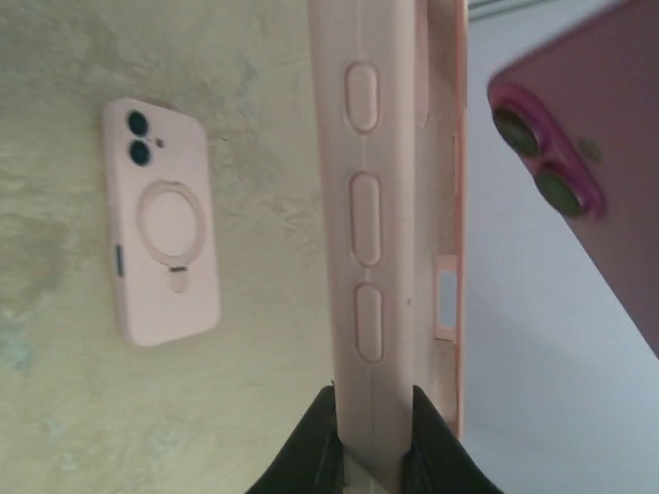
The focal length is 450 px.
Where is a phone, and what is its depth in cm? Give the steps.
Position in the image: (155, 148)
Edges: (150, 104), (170, 339)
Apparent size = √((170 - 150)² + (339 - 104)²) = 236 px
Actual size ≈ 14.8 cm
Depth = focal length · actual size / apparent size = 450 · 14.8 / 236 = 28.2 cm
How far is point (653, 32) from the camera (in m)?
0.061
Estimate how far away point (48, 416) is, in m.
0.224
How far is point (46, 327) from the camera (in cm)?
22.6
